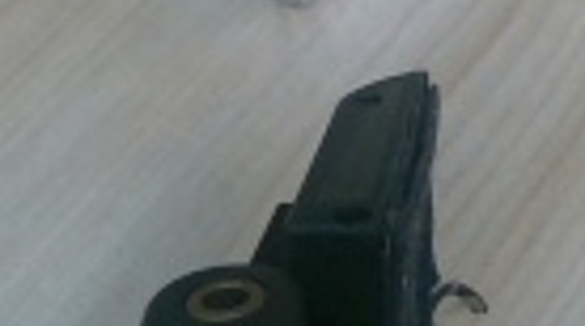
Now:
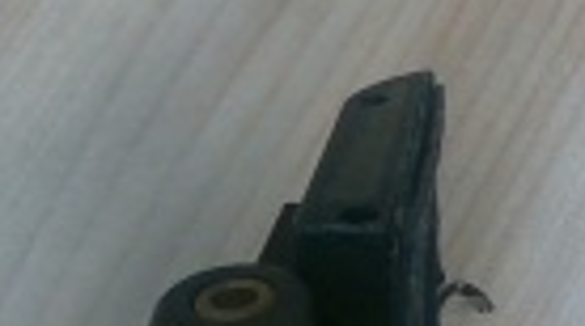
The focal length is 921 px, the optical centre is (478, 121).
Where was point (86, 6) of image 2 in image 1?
[289, 77]
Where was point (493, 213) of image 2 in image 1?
out of view
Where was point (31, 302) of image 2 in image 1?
hidden
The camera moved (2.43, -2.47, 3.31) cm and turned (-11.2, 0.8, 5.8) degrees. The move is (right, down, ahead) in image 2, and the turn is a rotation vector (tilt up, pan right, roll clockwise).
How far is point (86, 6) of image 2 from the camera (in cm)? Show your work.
In image 1: (289, 77)
Lens distortion: small
Without the rotation = (289, 77) rotated by (11.2, -0.8, -5.8) degrees = (257, -87)
Parallax in x = 257 - 86 = 171 px
Pixels from centre = 257 - 478 = -221 px
Depth = (focal length · move right - pixels from centre · move ahead) / parallax = (921 · 2.43 - (-221) · 3.31) / 171 = (2238.03 - (-731.51)) / 171 = 2969.54 / 171 = 17.4 cm
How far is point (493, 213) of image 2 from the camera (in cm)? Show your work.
In image 1: out of view, so can't triangulate
Depth by eye ≈ 17.1 cm
